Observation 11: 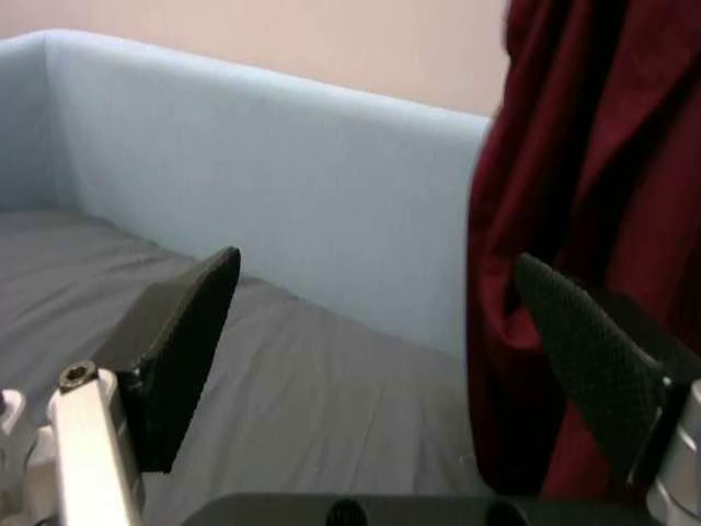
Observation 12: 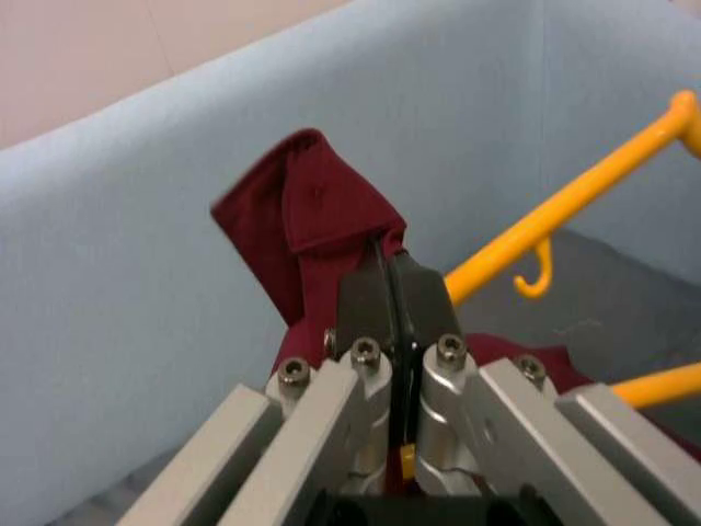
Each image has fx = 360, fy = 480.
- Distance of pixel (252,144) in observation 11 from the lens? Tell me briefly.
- 81.8 centimeters from the camera.
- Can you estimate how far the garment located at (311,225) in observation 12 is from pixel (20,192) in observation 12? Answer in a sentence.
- That's roughly 47.4 centimeters.
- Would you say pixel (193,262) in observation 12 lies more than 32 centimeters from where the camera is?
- yes
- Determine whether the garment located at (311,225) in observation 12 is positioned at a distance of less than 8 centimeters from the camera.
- no
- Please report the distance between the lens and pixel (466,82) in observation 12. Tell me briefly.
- Maybe 59.7 centimeters.
